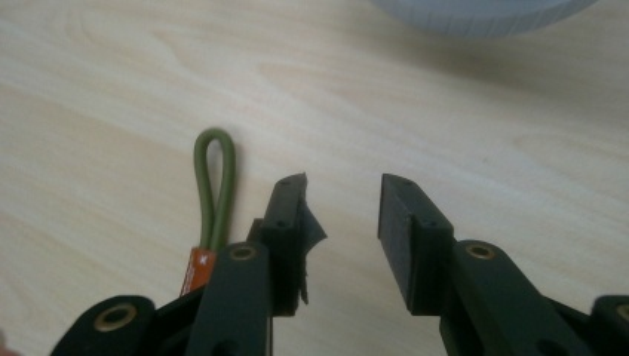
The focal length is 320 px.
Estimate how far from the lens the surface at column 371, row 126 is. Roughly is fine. around 18 centimeters
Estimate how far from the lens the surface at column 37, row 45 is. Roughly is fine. around 24 centimeters
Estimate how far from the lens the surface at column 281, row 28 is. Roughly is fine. around 20 centimeters
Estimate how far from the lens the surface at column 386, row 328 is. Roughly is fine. around 16 centimeters
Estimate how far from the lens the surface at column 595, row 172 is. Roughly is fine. around 15 centimeters
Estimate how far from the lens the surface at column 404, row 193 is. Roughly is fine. around 9 centimeters
